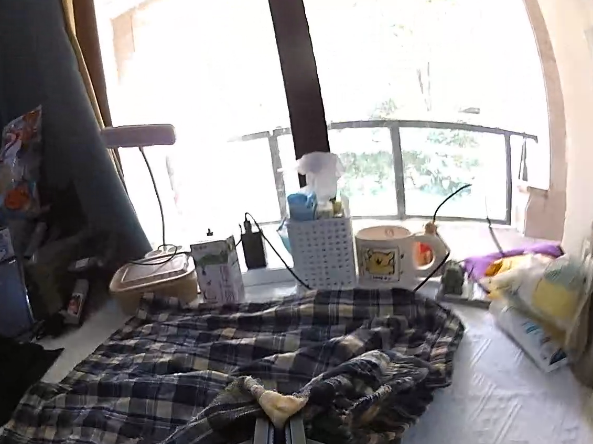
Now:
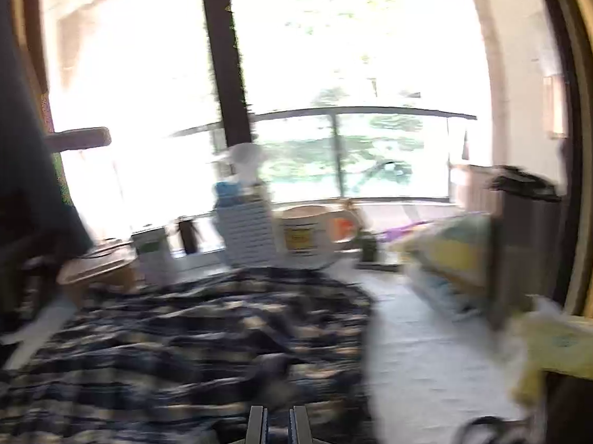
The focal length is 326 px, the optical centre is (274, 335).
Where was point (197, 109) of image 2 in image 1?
[262, 114]
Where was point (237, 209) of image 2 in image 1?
[313, 224]
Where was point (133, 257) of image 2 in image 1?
[192, 267]
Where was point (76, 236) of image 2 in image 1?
[130, 240]
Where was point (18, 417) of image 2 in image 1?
[52, 441]
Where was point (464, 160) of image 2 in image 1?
[523, 181]
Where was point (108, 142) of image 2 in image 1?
[173, 140]
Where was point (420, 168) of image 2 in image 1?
[480, 188]
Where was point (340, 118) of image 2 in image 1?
[399, 132]
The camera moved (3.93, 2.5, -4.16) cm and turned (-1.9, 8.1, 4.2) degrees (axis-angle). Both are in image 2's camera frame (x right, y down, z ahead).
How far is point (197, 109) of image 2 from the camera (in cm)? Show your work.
In image 1: (262, 114)
Lens distortion: too large to triangulate
Depth ≈ 166.5 cm
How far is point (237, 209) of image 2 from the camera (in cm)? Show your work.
In image 1: (313, 224)
Lens distortion: too large to triangulate
Depth ≈ 47.8 cm
